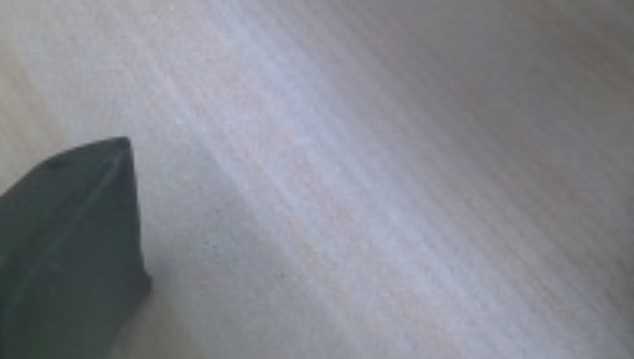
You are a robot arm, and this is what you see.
- Depth reading at the spot at (210,96)?
(A) 0.056 metres
(B) 0.118 metres
- B
- Does the spot at (181,11) lie beyond 0.16 metres of the camera?
(A) Yes
(B) No
- B
- Depth estimate for the spot at (544,76), please.
(A) 0.049 metres
(B) 0.075 metres
(C) 0.032 metres
(D) 0.115 metres
- D
